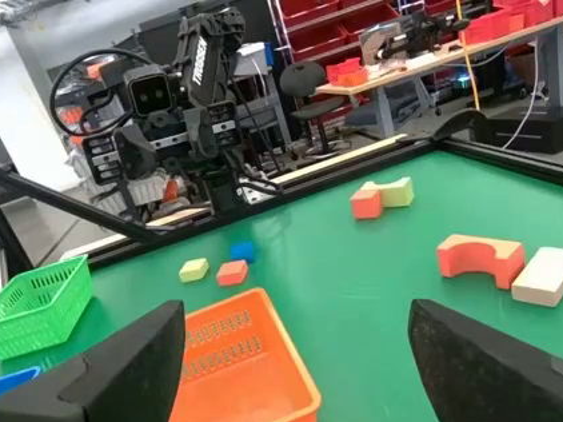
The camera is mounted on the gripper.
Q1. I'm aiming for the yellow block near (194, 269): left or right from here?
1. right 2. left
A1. 2

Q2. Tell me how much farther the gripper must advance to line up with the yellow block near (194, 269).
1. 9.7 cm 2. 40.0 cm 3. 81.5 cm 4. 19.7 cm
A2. 2

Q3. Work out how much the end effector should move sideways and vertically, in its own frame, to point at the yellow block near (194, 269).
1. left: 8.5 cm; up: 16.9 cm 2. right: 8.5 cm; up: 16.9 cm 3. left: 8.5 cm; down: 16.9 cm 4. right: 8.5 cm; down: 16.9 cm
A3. 3

